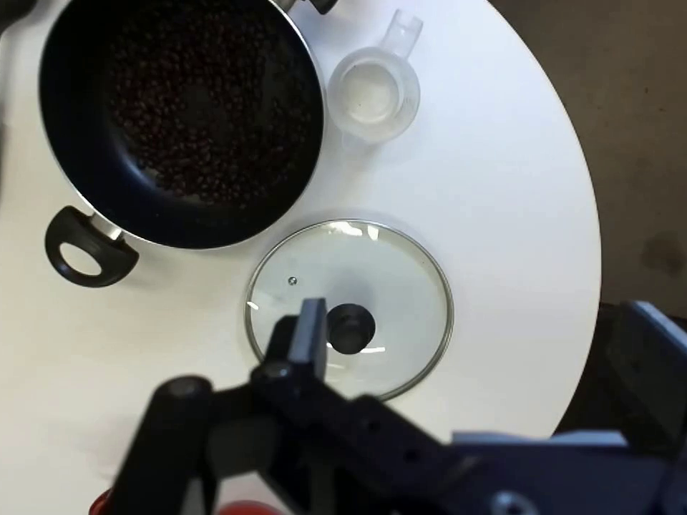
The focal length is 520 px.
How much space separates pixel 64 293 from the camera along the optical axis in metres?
0.62

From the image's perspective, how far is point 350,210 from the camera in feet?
1.91

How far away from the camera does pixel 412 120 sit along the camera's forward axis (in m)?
0.55

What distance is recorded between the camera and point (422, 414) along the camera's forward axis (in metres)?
0.67

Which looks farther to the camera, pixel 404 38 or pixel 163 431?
pixel 404 38

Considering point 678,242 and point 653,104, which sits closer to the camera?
point 653,104

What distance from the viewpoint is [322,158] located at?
56.4cm

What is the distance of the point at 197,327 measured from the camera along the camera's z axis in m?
0.63

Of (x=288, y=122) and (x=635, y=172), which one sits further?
(x=635, y=172)

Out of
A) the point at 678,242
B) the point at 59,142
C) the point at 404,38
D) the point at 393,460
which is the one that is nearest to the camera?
the point at 393,460

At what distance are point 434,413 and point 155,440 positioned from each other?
0.62 m

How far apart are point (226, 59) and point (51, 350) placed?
1.329 feet

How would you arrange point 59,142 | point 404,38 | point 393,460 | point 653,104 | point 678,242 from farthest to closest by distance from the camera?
point 678,242, point 653,104, point 404,38, point 59,142, point 393,460

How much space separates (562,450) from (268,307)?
543 mm

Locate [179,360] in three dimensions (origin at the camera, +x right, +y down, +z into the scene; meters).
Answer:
(-0.198, 0.125, 0.647)

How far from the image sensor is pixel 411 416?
0.67 meters

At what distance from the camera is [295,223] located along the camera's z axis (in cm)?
58.7

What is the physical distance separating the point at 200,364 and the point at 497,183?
16.12 inches

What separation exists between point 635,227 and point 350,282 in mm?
1032

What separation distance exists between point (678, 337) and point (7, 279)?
67.5 centimetres

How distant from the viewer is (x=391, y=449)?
0.09 metres

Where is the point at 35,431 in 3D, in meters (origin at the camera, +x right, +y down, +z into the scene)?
(-0.390, 0.222, 0.686)

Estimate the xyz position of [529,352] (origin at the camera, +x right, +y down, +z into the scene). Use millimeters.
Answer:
(230, 117, 637)
